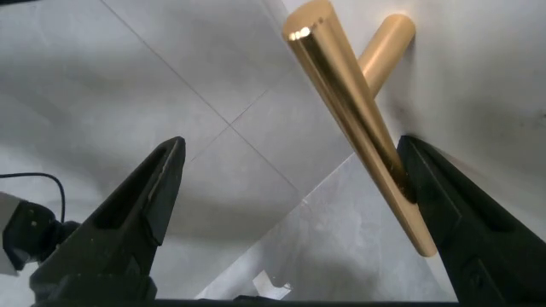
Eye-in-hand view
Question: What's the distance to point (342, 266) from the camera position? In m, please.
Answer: Approximately 0.757 m

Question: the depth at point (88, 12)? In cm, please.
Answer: Approximately 44.8 cm

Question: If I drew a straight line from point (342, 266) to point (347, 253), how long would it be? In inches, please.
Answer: Approximately 1.4 in

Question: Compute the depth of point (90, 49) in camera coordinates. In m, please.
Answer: Approximately 0.475 m

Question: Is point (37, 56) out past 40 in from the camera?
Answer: Nope

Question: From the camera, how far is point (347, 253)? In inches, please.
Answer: Approximately 30.1 in

